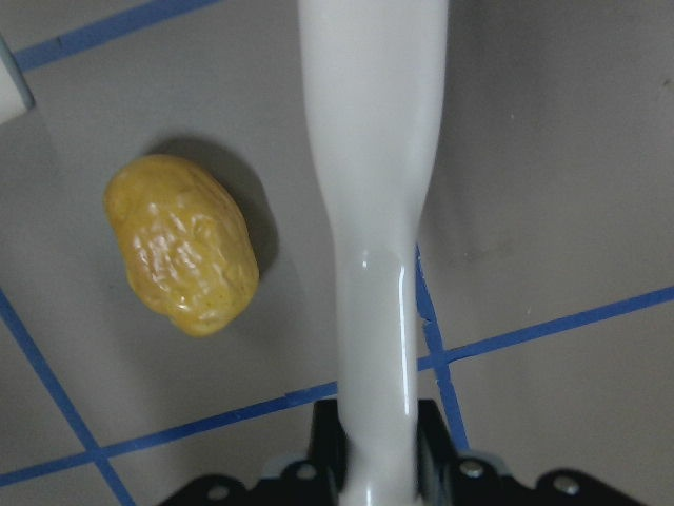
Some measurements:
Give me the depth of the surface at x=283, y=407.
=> 318 mm
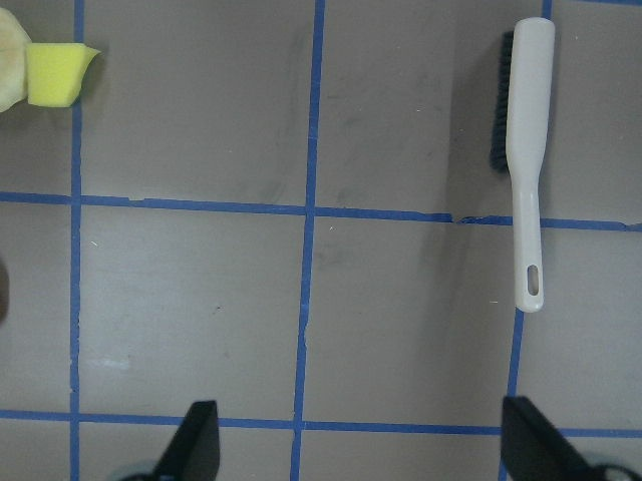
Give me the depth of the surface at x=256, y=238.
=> 474 mm
